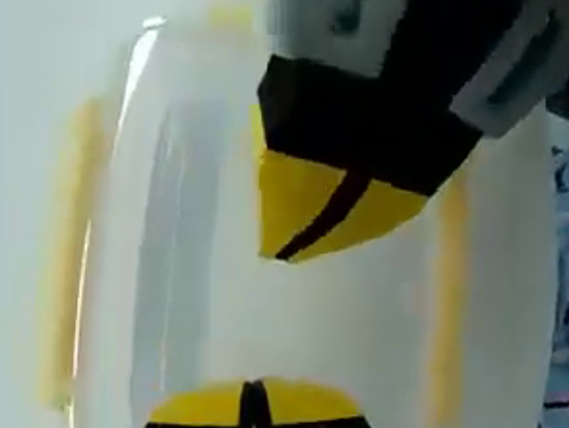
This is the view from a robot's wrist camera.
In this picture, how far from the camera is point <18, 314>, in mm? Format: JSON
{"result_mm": 188}

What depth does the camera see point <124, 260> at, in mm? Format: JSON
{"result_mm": 201}

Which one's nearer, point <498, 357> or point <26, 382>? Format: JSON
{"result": "point <26, 382>"}

